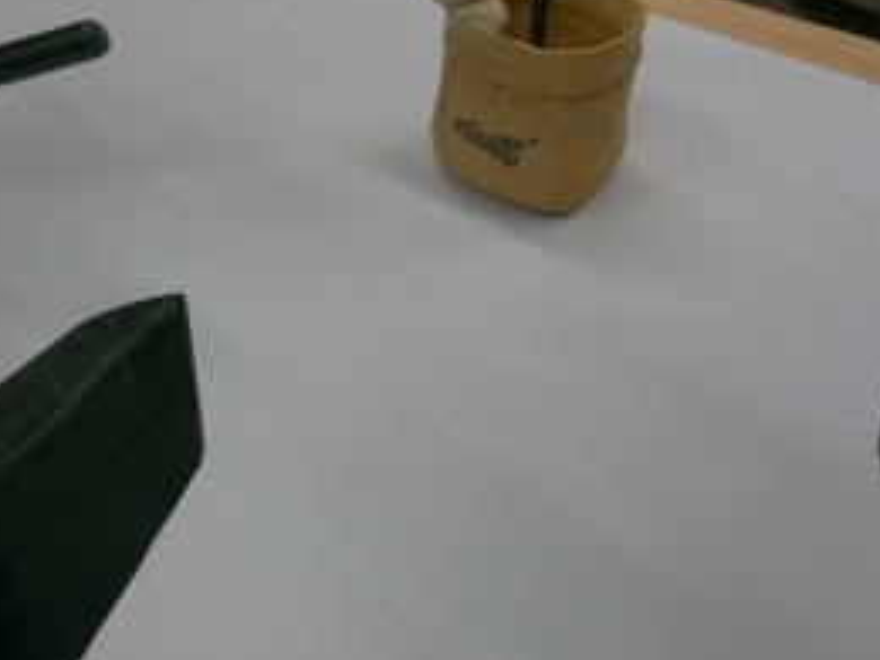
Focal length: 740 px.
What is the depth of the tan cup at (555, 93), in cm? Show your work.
True size ~ 7.2 cm
Endpoints: (444, 73), (624, 106)
Apparent size = sqrt((624 - 444)**2 + (106 - 73)**2) = 183 px
Distance from the camera = focal length * true size / apparent size = 740 * 7.2 / 183 = 29.1 cm
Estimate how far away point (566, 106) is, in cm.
27.3
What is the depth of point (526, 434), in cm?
23.5
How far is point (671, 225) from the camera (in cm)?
30.8
